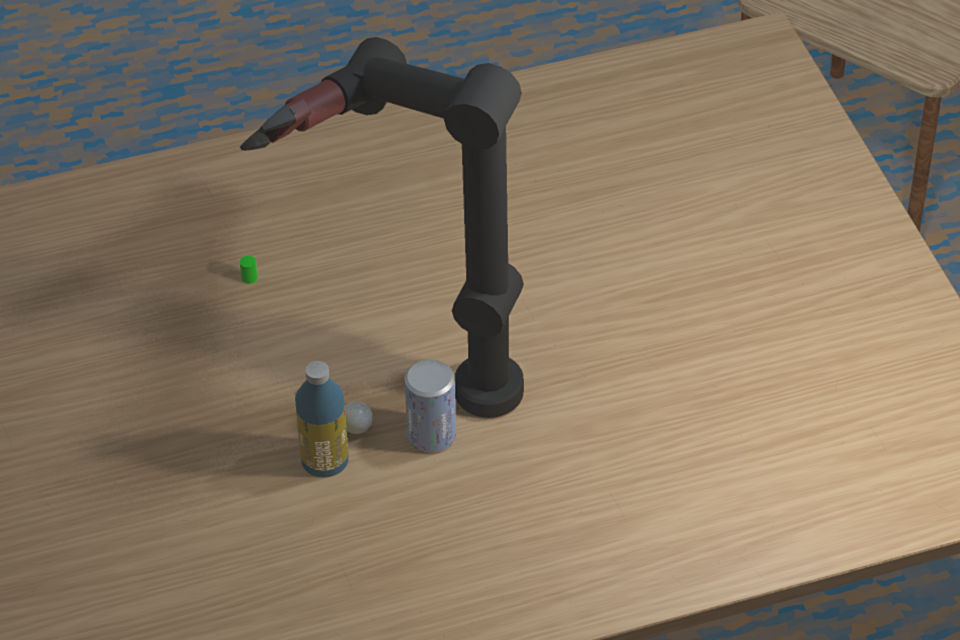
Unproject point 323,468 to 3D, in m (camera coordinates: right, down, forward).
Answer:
(-0.208, 0.197, 3.417)

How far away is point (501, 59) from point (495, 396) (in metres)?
1.836

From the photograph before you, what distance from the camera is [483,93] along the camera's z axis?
3102mm

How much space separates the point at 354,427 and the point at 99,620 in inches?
17.10

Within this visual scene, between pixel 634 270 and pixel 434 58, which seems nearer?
pixel 634 270

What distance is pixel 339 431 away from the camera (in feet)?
11.086

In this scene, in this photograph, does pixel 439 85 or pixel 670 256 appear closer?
pixel 439 85

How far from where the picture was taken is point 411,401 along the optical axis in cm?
339.2

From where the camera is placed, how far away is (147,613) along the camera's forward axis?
3283 millimetres

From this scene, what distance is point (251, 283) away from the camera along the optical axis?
3675 mm

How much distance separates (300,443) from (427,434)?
0.169 m

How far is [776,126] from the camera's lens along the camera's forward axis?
3.884 meters

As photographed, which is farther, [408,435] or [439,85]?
[408,435]

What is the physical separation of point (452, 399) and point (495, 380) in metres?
0.091

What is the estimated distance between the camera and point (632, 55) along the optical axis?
3997mm

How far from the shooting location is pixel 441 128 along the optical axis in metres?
3.890

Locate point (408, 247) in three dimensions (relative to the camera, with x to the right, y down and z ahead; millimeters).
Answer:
(-103, -105, 3720)
